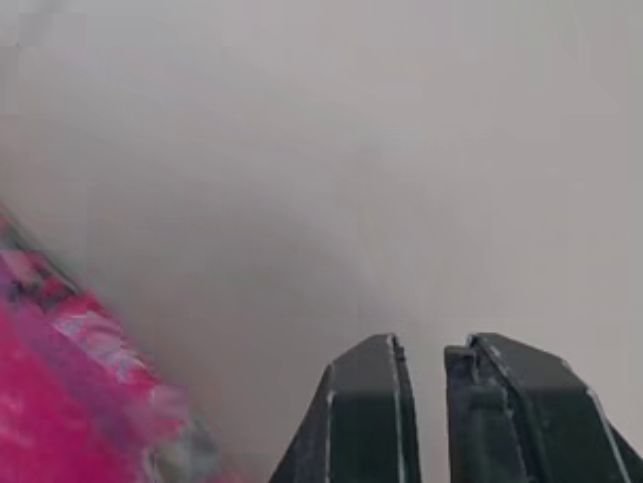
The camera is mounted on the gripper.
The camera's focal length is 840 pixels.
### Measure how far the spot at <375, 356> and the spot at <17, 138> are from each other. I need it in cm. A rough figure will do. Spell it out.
Ten centimetres.

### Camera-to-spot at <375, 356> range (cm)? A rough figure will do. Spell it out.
Eight centimetres.

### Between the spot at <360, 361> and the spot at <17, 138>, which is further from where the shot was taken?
The spot at <17, 138>.

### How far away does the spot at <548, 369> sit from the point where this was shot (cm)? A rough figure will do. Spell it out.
Eight centimetres.

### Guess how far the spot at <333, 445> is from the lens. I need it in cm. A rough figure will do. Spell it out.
Seven centimetres.

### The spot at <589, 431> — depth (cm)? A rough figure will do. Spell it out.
Seven centimetres.

